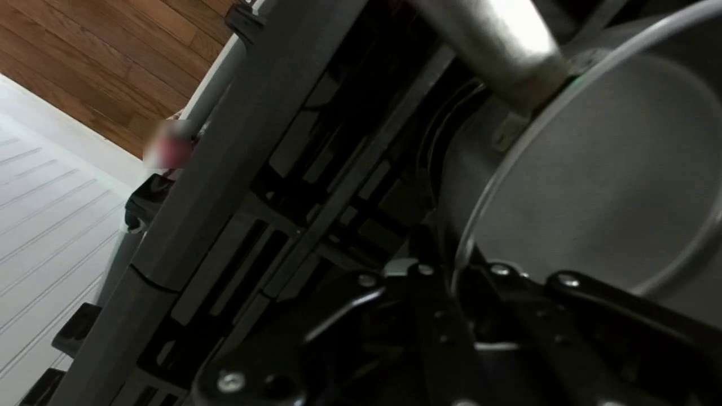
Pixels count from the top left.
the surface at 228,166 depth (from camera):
220 mm.
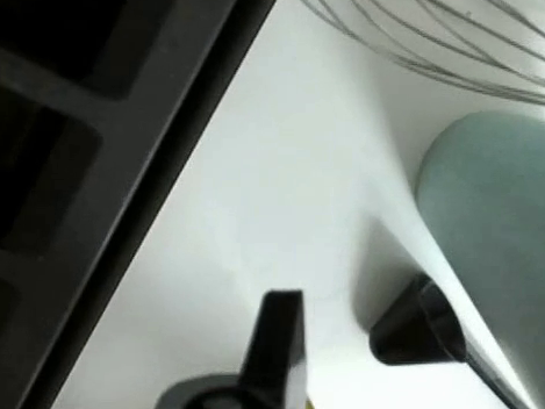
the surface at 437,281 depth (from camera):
314 mm.
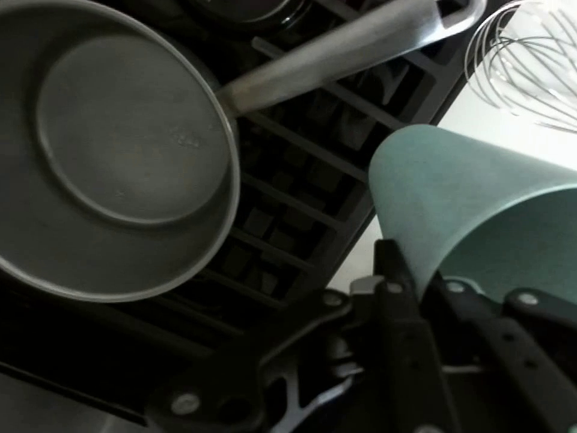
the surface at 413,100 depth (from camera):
344 mm.
